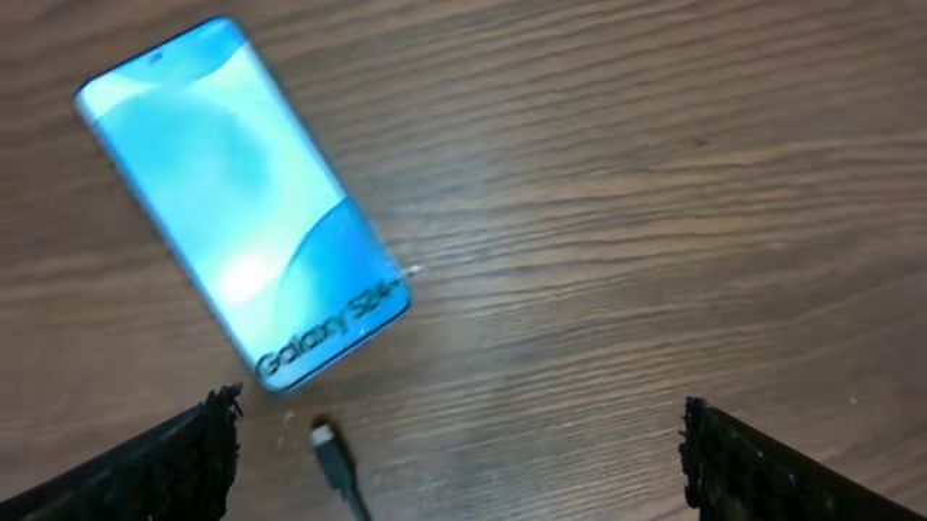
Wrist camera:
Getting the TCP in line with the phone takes 97 millimeters left and 6 millimeters up.
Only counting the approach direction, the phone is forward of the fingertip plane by 122 millimeters.
